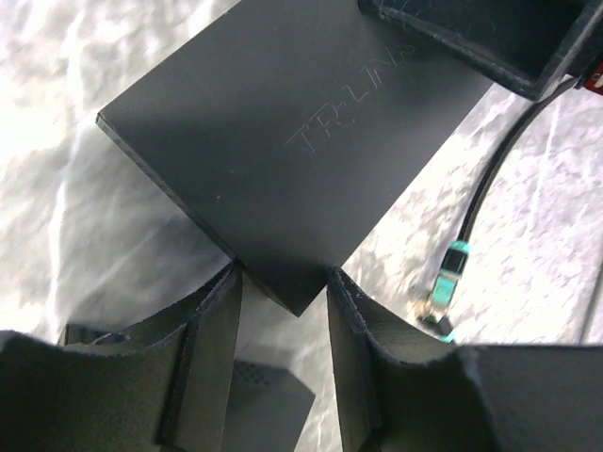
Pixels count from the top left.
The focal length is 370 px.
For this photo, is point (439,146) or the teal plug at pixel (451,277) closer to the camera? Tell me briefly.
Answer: Point (439,146) is the nearer one.
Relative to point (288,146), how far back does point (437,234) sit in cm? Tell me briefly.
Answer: Looks like 8.6 centimeters.
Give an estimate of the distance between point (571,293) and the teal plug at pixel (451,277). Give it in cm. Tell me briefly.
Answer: Around 20.5 centimeters, point to point.
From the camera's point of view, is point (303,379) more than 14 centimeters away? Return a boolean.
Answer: True
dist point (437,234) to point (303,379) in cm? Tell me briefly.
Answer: Estimated: 11.4 centimeters.
